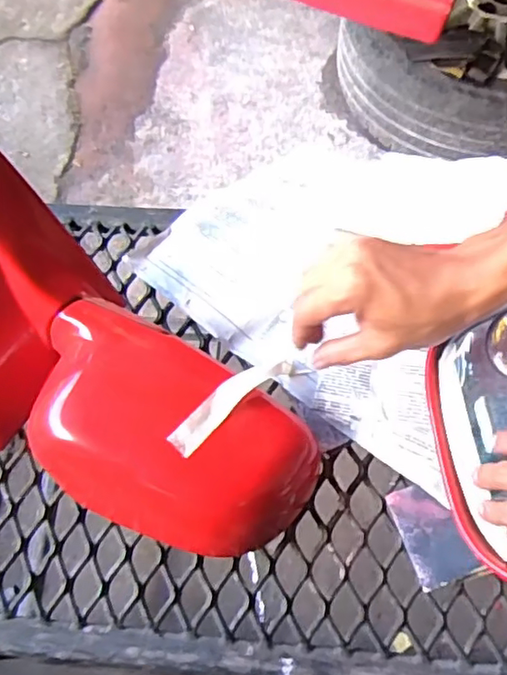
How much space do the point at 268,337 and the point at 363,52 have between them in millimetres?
828

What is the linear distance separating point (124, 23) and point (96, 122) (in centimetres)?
31.6

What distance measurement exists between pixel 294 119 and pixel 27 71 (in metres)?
0.65

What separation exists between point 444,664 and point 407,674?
0.03 meters

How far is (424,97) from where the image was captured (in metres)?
1.08

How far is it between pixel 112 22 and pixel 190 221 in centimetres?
115.7

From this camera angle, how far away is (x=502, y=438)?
0.39m

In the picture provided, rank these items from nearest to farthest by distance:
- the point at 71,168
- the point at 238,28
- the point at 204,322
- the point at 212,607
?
the point at 212,607 → the point at 204,322 → the point at 71,168 → the point at 238,28

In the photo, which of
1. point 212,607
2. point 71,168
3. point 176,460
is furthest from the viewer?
point 71,168

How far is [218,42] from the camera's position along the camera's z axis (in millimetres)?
1436

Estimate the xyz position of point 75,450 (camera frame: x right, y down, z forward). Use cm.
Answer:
(-11.9, 7.5, 39.5)

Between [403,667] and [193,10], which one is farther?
[193,10]

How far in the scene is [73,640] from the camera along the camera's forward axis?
0.42 meters

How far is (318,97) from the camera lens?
135.5 centimetres

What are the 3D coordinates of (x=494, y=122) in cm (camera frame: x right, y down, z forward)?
(42.1, -37.8, 105.2)

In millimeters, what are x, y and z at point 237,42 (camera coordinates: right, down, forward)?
(-40, -714, 1431)

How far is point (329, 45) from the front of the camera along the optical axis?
1430mm

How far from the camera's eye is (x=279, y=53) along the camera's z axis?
1.42 m

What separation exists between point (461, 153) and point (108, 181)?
0.71m

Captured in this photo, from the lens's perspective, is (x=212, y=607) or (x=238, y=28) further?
(x=238, y=28)

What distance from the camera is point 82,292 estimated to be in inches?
18.13

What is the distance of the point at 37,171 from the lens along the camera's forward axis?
49.49 inches

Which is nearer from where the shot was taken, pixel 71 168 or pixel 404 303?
pixel 404 303
